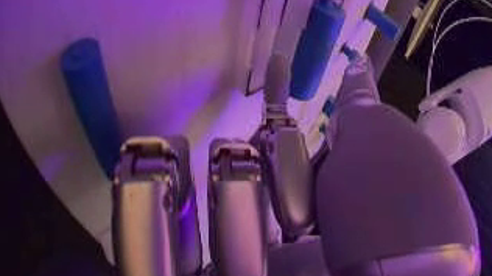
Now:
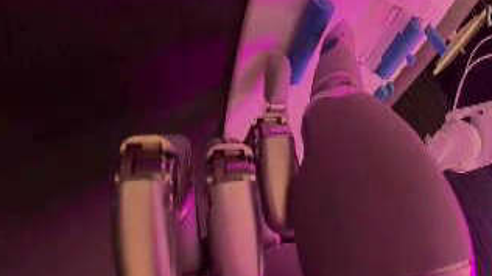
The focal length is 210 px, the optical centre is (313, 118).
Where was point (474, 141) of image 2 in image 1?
[457, 126]
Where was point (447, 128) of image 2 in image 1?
[424, 120]
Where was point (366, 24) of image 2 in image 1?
[238, 34]
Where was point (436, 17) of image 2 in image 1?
out of view
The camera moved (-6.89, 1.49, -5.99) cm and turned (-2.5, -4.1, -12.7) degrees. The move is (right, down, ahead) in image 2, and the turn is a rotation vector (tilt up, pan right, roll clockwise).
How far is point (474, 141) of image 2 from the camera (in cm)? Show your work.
Match in image 1: (457, 126)
Lens distortion: too large to triangulate
Depth by eye ≈ 35.0 cm
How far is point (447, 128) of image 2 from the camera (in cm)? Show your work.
Match in image 1: (424, 120)
Lens distortion: too large to triangulate
Depth by eye ≈ 38.1 cm
